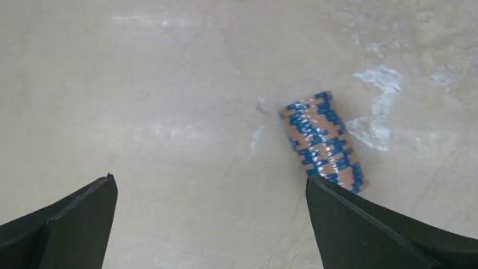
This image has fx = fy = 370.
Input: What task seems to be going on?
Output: The gripper seems to be approaching a small patterned object, perhaps to pick it up.
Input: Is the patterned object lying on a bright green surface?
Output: No, the surface is greyish beige.
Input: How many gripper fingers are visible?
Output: Two.
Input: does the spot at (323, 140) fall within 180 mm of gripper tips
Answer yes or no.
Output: Yes
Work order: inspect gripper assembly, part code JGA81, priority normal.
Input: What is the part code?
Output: JGA81
